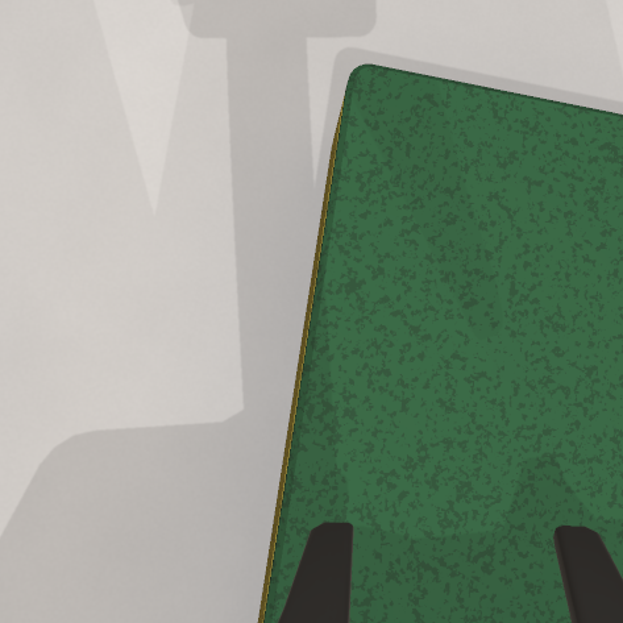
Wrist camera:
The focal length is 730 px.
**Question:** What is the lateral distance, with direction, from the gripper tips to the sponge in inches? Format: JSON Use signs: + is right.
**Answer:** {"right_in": 0.4}

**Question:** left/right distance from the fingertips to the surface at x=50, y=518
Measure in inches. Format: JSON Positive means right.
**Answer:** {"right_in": -2.8}

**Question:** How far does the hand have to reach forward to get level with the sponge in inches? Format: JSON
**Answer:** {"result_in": 1.0}

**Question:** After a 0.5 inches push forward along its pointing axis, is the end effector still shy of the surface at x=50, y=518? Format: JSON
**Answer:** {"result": true}

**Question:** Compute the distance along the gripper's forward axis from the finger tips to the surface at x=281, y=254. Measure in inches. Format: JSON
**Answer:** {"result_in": 2.4}

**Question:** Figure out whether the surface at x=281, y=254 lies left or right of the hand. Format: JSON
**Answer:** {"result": "left"}

